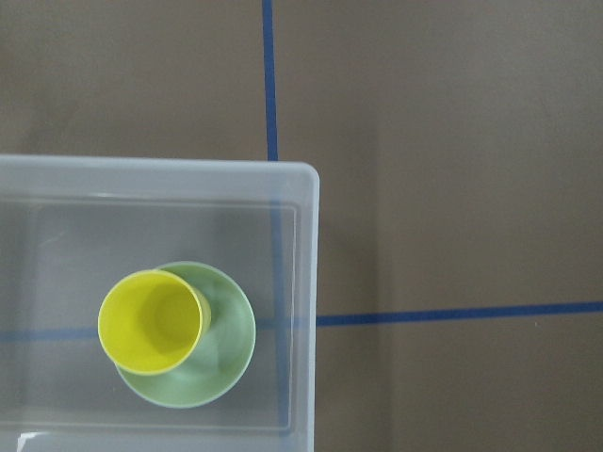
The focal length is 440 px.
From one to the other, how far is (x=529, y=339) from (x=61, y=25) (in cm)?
56.0

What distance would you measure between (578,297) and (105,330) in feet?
1.393

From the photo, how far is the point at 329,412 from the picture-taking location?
400mm

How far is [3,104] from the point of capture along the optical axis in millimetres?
435

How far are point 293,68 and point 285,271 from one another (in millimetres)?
207

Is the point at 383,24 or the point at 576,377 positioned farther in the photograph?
the point at 383,24

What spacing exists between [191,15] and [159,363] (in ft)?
1.127

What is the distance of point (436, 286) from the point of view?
1.375 ft

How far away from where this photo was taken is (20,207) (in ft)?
1.378

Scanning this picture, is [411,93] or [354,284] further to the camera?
[411,93]

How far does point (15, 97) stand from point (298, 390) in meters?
0.397

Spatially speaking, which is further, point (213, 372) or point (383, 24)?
point (383, 24)

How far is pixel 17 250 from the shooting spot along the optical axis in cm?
41.4

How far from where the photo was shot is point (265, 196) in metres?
0.412

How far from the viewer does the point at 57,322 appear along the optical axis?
0.406m

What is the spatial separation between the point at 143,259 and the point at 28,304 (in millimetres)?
113

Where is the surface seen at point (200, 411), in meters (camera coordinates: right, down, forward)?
(-0.093, 0.167, 0.399)

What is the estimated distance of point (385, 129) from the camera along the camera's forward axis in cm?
44.0

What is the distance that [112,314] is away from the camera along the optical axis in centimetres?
33.9

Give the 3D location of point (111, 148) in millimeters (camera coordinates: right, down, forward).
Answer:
(-187, -79, 431)

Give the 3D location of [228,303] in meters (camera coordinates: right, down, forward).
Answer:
(-0.068, 0.070, 0.406)
